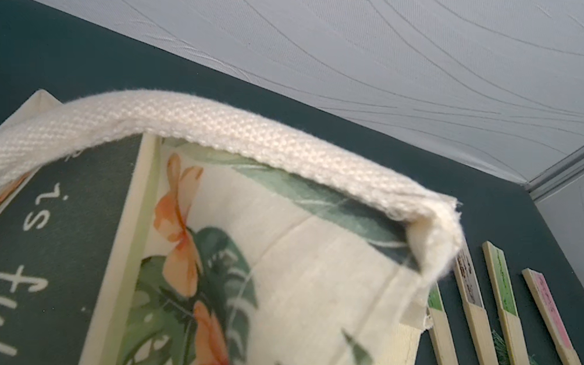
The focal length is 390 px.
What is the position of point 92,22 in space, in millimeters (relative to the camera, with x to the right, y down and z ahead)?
(-262, -197, 478)

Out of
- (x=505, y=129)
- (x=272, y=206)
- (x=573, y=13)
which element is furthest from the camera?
(x=505, y=129)

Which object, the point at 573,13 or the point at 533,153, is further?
the point at 533,153

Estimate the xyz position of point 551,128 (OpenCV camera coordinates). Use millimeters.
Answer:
(454, -92, 749)

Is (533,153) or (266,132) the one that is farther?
(533,153)

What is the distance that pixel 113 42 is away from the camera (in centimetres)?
47.8

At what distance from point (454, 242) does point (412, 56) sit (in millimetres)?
557

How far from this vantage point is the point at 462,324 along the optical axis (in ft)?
1.70

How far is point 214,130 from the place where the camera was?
0.09 m

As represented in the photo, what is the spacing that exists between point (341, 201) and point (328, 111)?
577 millimetres

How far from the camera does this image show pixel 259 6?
0.50 meters

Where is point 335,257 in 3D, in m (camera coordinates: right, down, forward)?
(0.008, 0.013, 0.075)

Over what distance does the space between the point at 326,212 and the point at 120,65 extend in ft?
1.50

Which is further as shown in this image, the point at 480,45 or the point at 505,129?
the point at 505,129

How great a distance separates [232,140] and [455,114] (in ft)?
2.22

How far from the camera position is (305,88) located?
608mm

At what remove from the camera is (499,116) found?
27.91 inches

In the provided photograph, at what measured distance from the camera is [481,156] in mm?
784

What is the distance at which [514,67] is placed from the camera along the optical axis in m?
0.63

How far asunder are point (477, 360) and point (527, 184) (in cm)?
49.7

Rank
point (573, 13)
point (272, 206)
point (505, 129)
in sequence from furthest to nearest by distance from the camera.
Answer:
point (505, 129)
point (573, 13)
point (272, 206)

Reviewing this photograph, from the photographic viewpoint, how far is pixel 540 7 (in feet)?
1.82
